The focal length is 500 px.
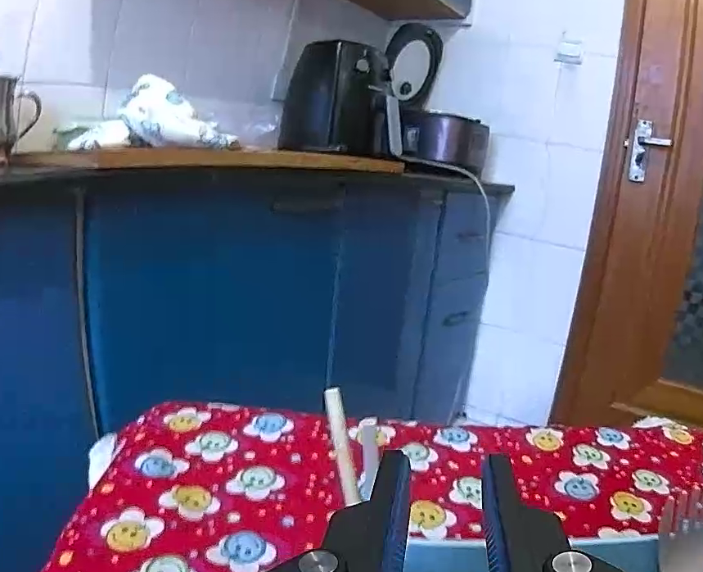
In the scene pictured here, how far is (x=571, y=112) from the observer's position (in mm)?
1313

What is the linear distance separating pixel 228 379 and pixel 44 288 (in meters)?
0.329

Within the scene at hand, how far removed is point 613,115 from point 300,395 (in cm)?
110.8

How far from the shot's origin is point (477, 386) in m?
1.608

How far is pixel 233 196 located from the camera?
2.156ft

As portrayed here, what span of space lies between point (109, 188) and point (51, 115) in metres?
0.526

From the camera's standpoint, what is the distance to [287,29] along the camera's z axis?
1268 mm

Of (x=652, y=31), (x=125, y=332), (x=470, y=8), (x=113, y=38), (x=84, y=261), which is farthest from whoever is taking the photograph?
(x=470, y=8)

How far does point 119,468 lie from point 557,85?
4.753 feet

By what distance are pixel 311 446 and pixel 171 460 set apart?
0.372 feet

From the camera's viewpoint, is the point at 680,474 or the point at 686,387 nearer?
the point at 680,474

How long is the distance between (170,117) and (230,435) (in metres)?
0.424

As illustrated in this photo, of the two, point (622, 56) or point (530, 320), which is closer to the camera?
point (622, 56)

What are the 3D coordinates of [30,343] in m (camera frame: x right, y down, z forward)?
(-0.347, 0.050, 0.459)

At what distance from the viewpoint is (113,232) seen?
523mm

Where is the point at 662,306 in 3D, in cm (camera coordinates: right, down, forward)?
(85.3, 4.1, 121.0)

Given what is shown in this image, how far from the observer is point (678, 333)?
1200mm

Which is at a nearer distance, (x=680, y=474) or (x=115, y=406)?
(x=680, y=474)

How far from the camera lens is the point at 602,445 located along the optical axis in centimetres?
40.9

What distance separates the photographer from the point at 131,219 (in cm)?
53.8

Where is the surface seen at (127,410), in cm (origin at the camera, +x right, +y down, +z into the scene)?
(-28.8, 14.5, 58.0)

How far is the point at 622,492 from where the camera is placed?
332mm

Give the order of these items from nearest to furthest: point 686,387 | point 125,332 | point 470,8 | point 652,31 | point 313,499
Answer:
point 313,499
point 125,332
point 652,31
point 686,387
point 470,8
